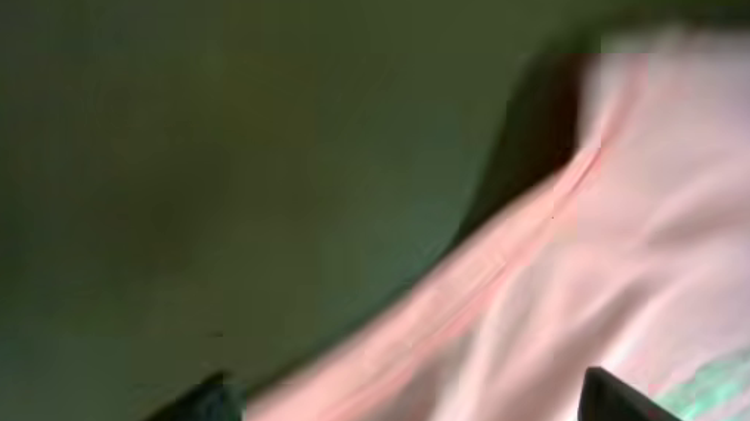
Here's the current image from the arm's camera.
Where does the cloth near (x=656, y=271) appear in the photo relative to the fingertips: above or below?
above
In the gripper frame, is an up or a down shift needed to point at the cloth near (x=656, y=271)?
down
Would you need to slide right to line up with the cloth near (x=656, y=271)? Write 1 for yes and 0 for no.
1
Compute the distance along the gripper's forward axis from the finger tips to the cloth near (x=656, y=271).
10.5cm
